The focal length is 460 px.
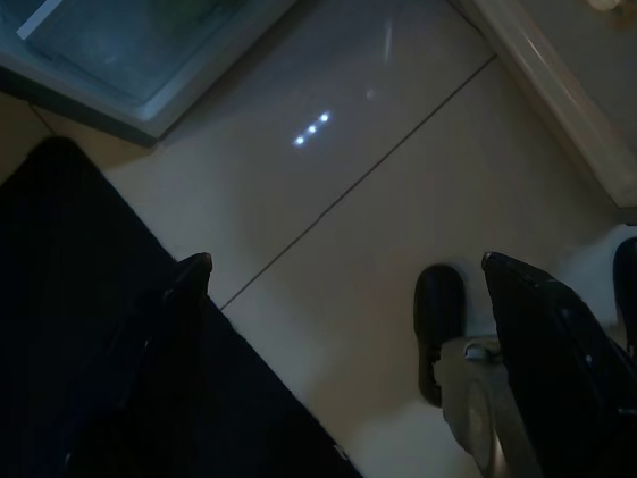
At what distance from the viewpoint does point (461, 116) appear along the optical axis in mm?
635

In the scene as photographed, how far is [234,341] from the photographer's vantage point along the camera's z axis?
2.229ft

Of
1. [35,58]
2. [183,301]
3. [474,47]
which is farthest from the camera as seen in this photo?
[474,47]

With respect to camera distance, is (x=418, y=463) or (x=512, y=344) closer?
(x=512, y=344)

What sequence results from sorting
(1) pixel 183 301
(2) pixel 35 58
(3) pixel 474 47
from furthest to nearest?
(3) pixel 474 47
(2) pixel 35 58
(1) pixel 183 301

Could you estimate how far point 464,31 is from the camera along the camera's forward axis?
619 millimetres

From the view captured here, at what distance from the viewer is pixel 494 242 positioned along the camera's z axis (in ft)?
2.099

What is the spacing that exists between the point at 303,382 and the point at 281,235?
0.710 feet

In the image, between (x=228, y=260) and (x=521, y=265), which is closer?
(x=521, y=265)

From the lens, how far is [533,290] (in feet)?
0.285

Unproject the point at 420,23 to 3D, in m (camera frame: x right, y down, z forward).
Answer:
(0.143, -0.301, 0.628)

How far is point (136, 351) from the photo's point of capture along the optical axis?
7.4cm

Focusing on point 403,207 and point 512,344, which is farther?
point 403,207

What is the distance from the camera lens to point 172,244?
27.16 inches

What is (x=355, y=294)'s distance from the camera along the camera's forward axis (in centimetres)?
66.2

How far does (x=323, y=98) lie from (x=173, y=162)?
0.796 feet

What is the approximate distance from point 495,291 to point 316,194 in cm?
57.3

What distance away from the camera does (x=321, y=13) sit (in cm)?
63.8

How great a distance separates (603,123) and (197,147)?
1.706 feet

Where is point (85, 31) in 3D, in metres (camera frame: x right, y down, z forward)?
(-0.222, -0.198, 0.427)

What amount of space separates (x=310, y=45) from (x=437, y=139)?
8.83 inches

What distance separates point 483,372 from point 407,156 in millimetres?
374

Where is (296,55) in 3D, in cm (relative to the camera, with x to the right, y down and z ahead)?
(-3.1, -26.3, 64.7)
